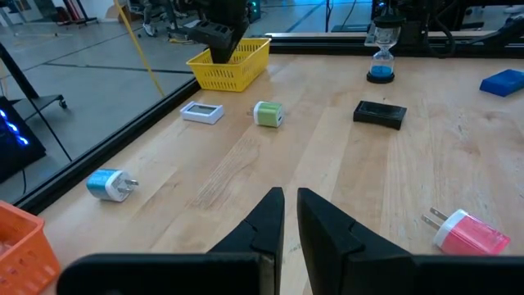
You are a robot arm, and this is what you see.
To wedge a folded napkin into the gap between the hourglass and the blue plug adapter at (110, 184), which side of the blue plug adapter at (110, 184) should it go against, from the camera's view: right or left? right
Sliding the hourglass straight sideways out of the frame, which way is the longer trip, left or right? left
To make the black block at (379, 114) bump the blue plug adapter at (110, 184) by a sideways shove, should the shove go leftward or rightward, as the camera sees it? leftward
Is the claim 'the pink plug adapter at (469, 232) is not on the left side of the photo' correct? yes
Do you agree or disagree: the gripper isn't to the right of the pink plug adapter at (469, 232) in the wrist camera image. agree
